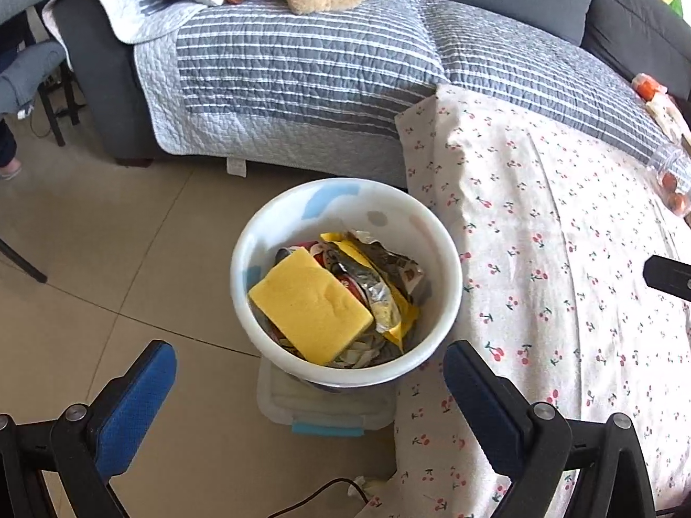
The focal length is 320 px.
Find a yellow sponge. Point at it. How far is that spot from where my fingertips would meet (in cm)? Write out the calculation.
Where the fingertips would meet: pixel (311, 335), depth ≈ 13.1 cm
Yellow sponge: pixel (302, 298), depth ≈ 23.9 cm
Ahead = object depth - fingertip depth = 23.9 - 13.1 = 10.8 cm
Right of the fingertips ≈ -0.7 cm
Down from the fingertips ≈ 0.0 cm
Distance = √(ahead² + right² + down²) = √(10.8² + (-0.7)² + 0.0²) = 10.8 cm
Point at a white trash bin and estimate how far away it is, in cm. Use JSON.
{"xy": [314, 208], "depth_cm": 30.3}
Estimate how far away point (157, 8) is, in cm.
44.5
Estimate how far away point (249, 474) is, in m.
0.395
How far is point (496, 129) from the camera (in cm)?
34.1
